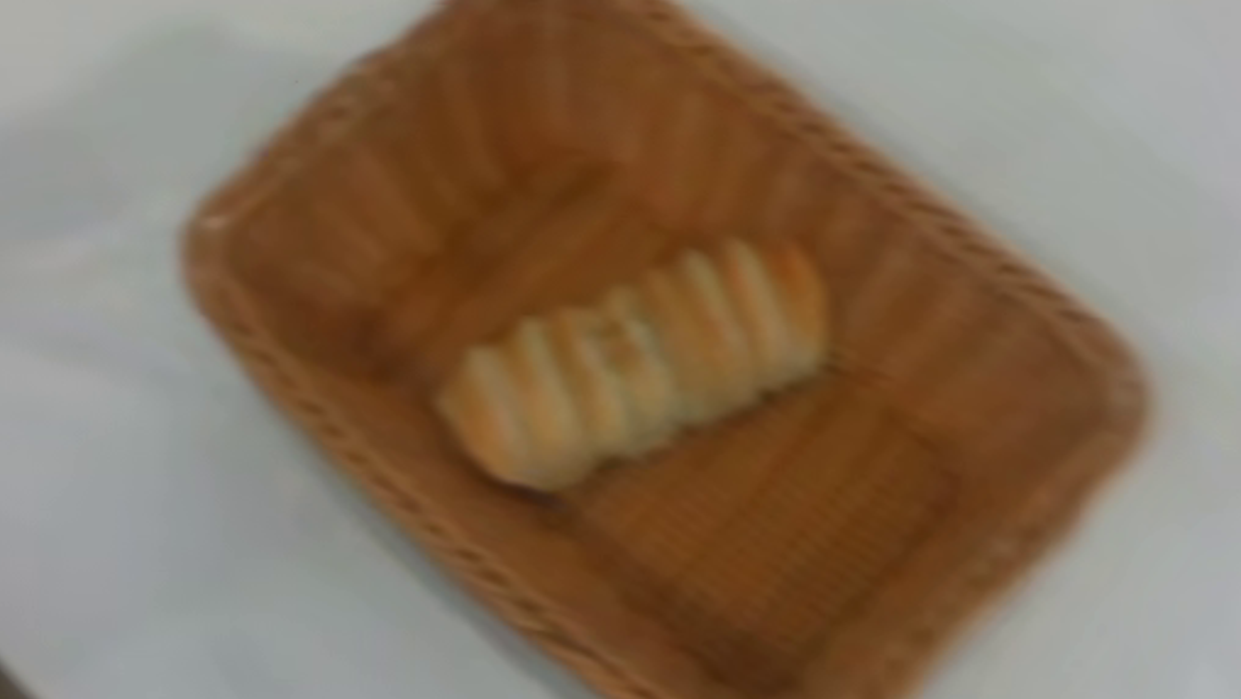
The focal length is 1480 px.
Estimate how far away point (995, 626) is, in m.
0.551
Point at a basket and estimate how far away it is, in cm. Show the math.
Position in the image: (318, 389)
Opposite edges: (328, 91), (976, 610)
Size in pixels = √((976 − 328)² + (610 − 91)²) = 830 px
Physical size ≈ 28.3 cm
Distance from the camera = focal length × physical size ÷ size in pixels = 1480 × 28.3 ÷ 830 = 50.5 cm
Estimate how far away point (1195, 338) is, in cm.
58.9
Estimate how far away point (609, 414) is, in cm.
53.4
